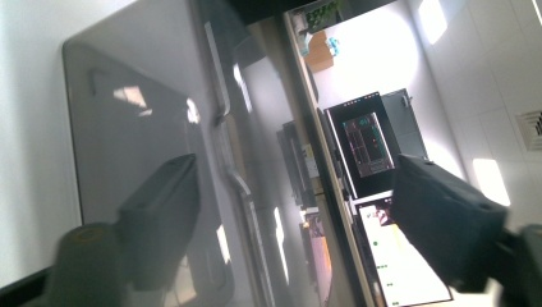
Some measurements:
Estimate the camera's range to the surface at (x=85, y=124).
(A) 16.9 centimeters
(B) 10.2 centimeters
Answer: A
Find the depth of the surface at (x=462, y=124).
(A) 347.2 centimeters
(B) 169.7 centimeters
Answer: A
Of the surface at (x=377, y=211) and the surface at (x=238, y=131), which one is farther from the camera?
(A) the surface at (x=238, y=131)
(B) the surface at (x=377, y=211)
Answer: B
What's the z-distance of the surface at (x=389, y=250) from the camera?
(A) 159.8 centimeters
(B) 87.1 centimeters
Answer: A
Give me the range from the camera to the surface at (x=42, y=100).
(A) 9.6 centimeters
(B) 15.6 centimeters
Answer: B
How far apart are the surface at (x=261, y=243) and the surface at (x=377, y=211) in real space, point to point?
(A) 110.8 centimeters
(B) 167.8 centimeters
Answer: B
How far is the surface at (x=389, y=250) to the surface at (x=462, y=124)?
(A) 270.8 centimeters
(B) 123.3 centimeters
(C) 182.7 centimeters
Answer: A
